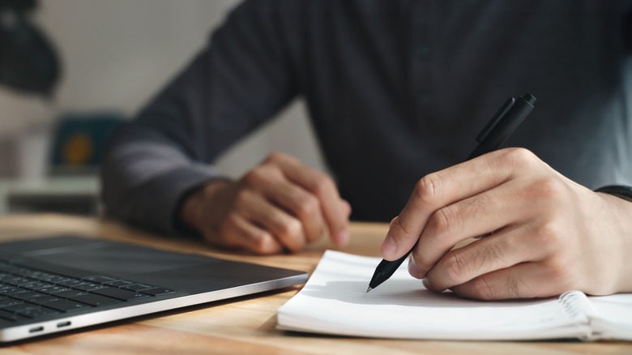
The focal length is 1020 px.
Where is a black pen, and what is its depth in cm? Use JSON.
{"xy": [483, 147], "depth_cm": 59.8}
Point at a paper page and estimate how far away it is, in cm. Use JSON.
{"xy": [414, 309], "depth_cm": 55.6}
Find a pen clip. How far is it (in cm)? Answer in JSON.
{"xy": [496, 119], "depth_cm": 59.5}
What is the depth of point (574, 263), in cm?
57.0
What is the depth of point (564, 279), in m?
0.568
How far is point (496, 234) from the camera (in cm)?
57.3
